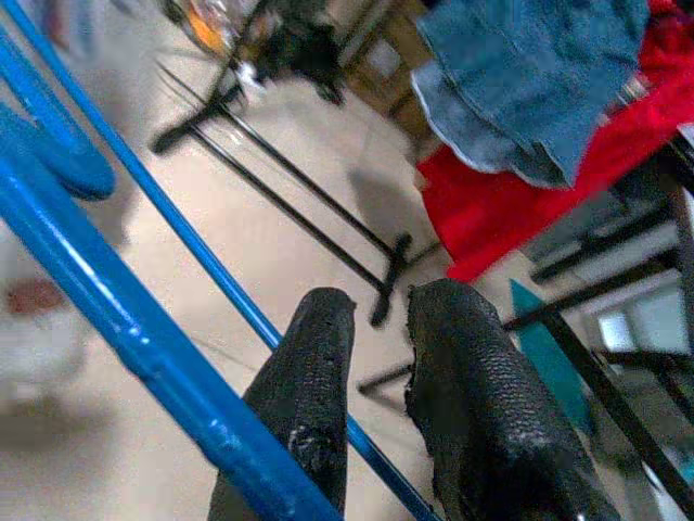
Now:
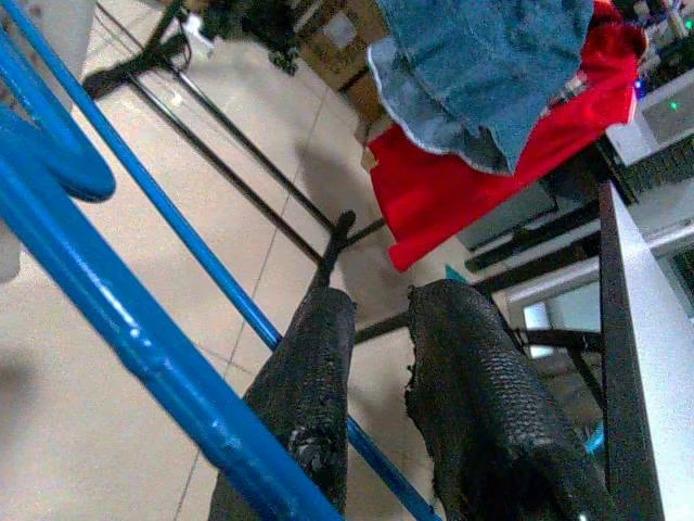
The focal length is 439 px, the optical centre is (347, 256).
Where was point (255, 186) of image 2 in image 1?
[311, 217]
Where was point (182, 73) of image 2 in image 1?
[239, 118]
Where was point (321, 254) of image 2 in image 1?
[380, 279]
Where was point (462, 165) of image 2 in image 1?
[517, 181]
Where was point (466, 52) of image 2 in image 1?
[513, 69]
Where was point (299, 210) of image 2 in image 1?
[356, 236]
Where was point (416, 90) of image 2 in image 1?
[464, 111]
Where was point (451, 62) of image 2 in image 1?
[497, 80]
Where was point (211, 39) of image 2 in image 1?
[263, 83]
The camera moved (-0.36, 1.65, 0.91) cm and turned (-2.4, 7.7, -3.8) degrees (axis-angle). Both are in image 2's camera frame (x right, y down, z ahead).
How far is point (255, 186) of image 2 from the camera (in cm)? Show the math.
Match in image 1: (311, 217)
Lens distortion: small
Corrected for the turn = (311, 217) rotated by (2.4, -7.7, 3.8) degrees = (254, 193)
Shift in y = 193 - 186 = 7 px, too small to triangulate
Depth by eye: about 107.1 cm
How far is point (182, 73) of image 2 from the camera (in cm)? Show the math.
Match in image 1: (239, 118)
Lens distortion: small
Corrected for the turn = (239, 118) rotated by (2.4, -7.7, 3.8) degrees = (183, 82)
Shift in y = 82 - 73 = 9 px, too small to triangulate
Depth by eye: about 103.7 cm
